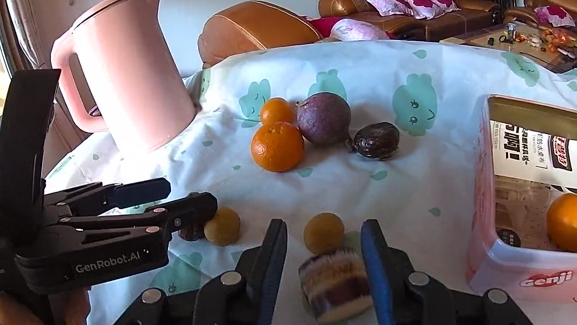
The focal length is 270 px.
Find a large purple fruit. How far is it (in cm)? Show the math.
Position in the image: (324, 113)
Edges: (296, 119), (350, 119)
Span in the image = 350 - 296 = 54 px
True span ≈ 4.7 cm
Distance = focal length · true span / span in the image = 270 · 4.7 / 54 = 23.5 cm
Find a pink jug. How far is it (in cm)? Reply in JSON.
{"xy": [141, 97], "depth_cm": 28.3}
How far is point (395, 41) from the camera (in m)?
0.266
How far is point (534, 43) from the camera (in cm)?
126.5
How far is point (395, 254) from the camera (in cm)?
8.9
